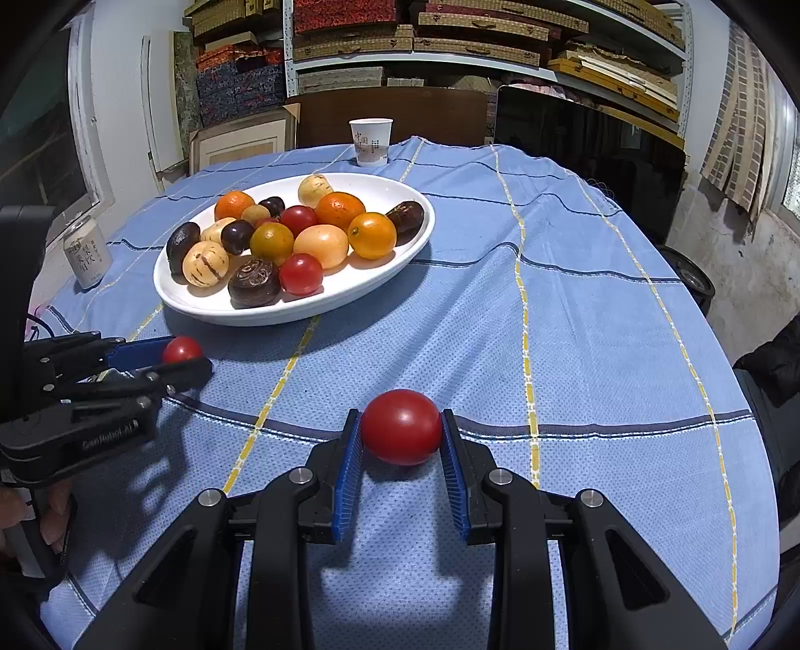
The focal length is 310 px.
If you set the red tomato seen at column 401, row 423 next to the paper cup on a table, which would be smaller?
The red tomato
To reach the red tomato seen at column 401, row 423, which vertical direction in the picture must the paper cup travel?
Down
So in this shot, is the paper cup right or left of the white plate seen at column 206, row 299?
Right
Would a person carrying the red tomato seen at column 401, row 423 over to the white plate seen at column 206, row 299 have to move it toward the right or the left side of the photo?
Left
If the paper cup is your reference, is the white plate seen at column 206, row 299 up or down in this image?
Down
Against the white plate seen at column 206, row 299, is the red tomato seen at column 401, row 423 nearer to or farther from the camera? Reply closer or farther.
Closer
With the paper cup as the destination, does the white plate seen at column 206, row 299 travel closer to the camera or farther from the camera?
Farther
